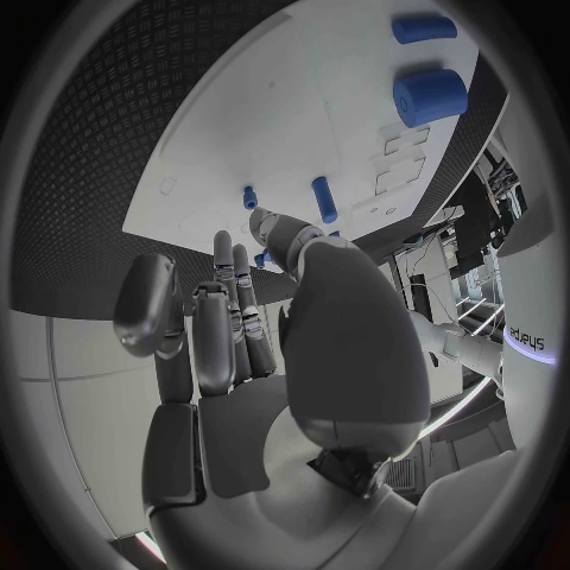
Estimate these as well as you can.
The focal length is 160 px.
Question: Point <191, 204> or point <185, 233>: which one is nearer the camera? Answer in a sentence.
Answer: Point <191, 204> is closer.

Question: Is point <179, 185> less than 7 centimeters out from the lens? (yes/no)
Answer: No.

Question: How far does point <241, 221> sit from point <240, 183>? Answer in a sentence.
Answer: It's about 6.5 centimeters.

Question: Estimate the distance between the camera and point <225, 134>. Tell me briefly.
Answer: 9.9 centimeters or so.

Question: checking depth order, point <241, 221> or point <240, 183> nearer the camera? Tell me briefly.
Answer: Looks like point <240, 183>.

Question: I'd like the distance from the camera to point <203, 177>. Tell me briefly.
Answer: Around 12.9 centimeters.

